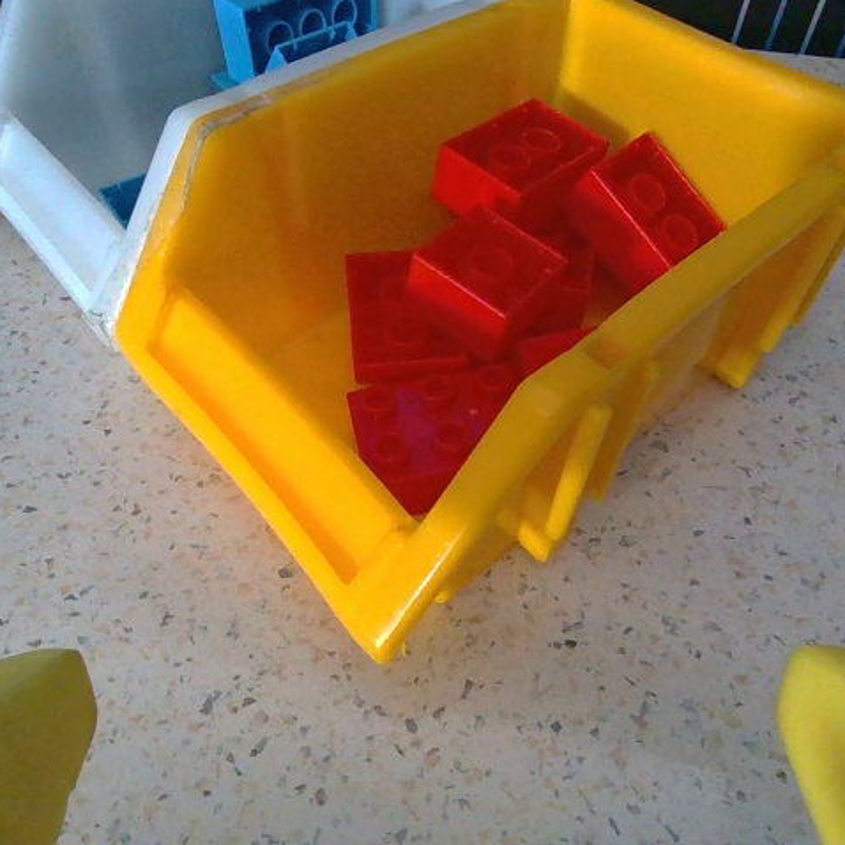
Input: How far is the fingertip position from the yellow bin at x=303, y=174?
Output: About 5.8 in straight-line.
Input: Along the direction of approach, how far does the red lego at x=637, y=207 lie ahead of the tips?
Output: Approx. 5.8 in.
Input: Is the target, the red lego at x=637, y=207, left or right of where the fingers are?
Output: Right, I think.
